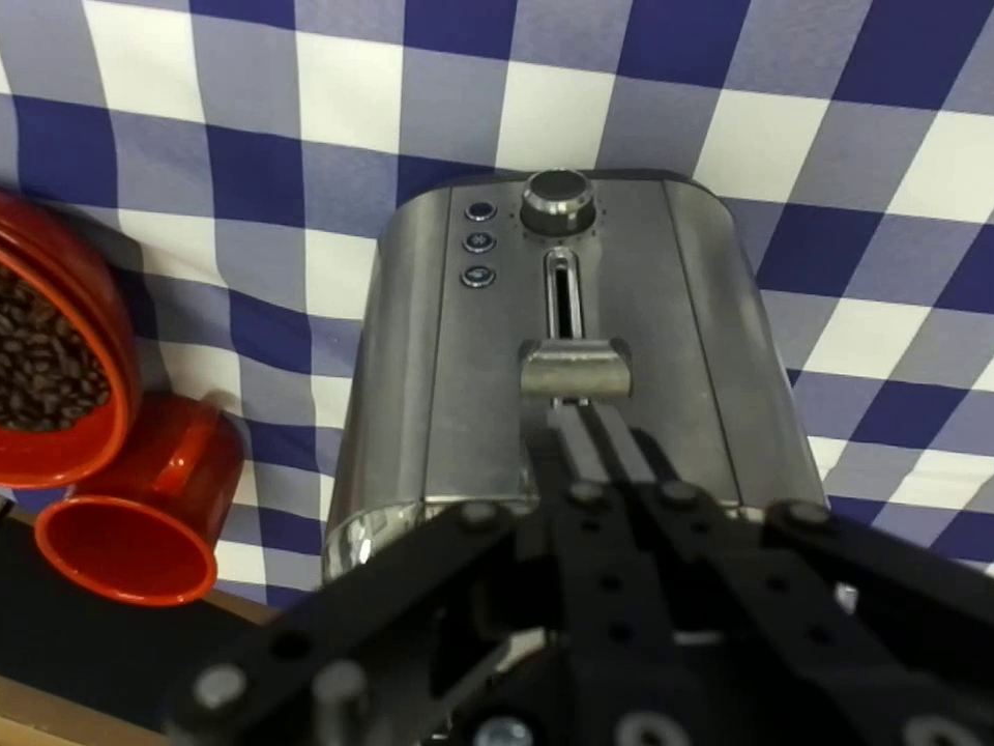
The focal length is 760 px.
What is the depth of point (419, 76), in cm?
28.9
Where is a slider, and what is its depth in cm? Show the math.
Location: (575, 371)
Edges: (521, 369), (629, 369)
Apparent size = 629 - 521 = 108 px
True size ≈ 2.7 cm
Distance = focal length · true size / apparent size = 760 · 2.7 / 108 = 19.0 cm
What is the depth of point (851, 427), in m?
0.388
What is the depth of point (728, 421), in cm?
20.6
